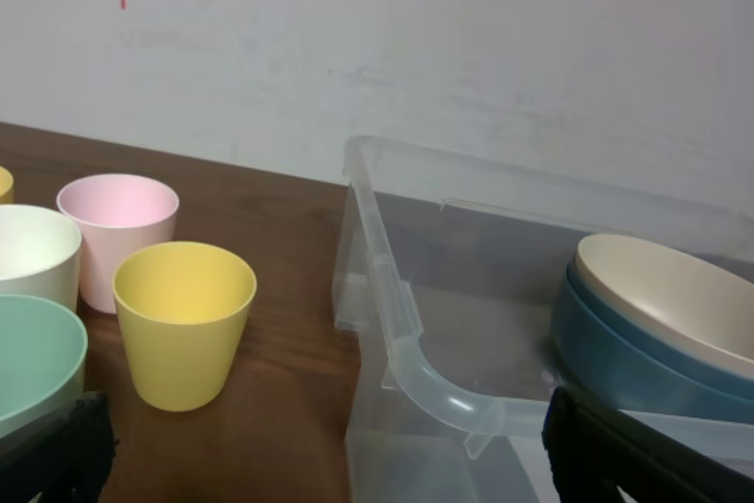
Measuring sideways from the yellow cup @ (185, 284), which edge of the frame, right or left, could a ruler reach in the shortest distance? -> left
To push the yellow cup off the farther of the photo's left and right edges, which side of it do I poke, left or right? -> left
If the arm reached for the image centre instead of the blue bowl @ (616, 370), which way would it be off from the blue bowl @ (616, 370), left or right? -> left
Would it be wrong to say the part of the blue bowl @ (616, 370) is in the right half of the picture? -> no
